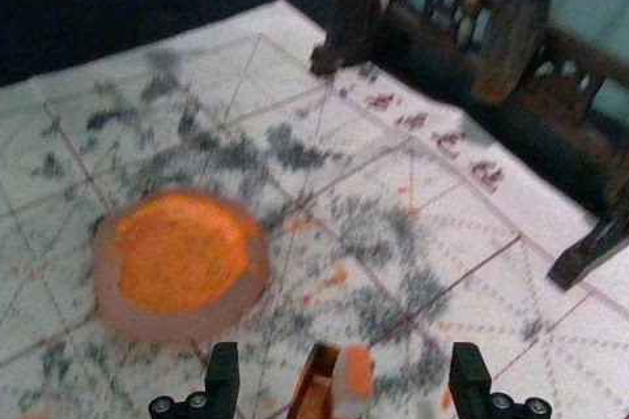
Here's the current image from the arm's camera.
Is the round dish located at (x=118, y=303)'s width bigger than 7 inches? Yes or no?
no

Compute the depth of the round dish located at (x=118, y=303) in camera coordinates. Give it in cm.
~25.8 centimetres

